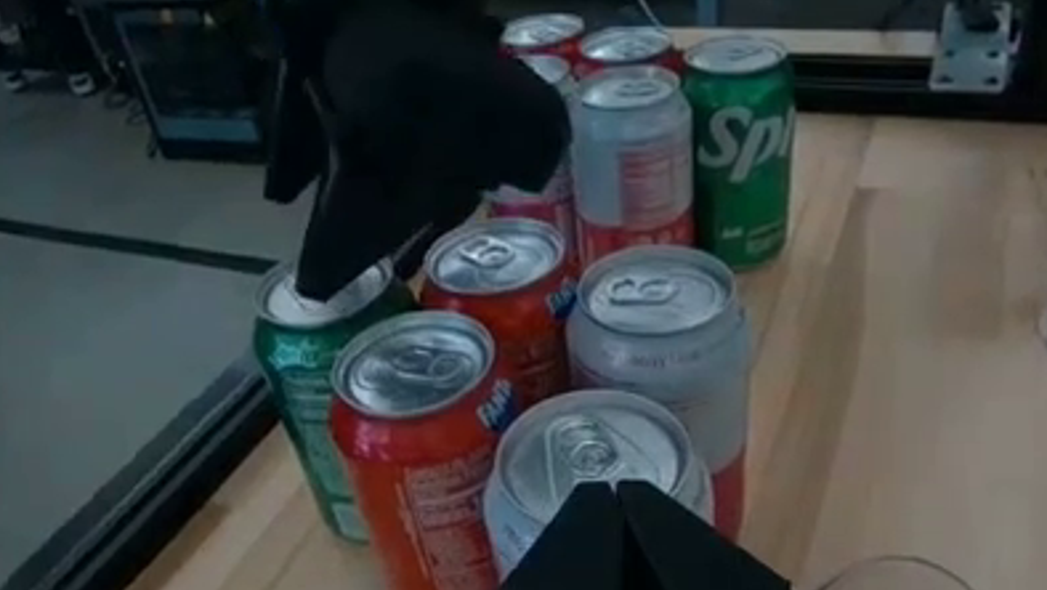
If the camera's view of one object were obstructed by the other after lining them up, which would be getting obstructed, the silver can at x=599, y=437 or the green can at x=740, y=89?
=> the green can
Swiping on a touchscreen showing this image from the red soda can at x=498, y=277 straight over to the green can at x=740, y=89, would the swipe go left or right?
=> right
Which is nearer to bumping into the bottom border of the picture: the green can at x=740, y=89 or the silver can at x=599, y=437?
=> the silver can
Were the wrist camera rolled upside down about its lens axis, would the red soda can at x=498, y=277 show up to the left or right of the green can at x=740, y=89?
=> right
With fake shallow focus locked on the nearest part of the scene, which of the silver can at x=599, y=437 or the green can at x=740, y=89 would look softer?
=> the green can
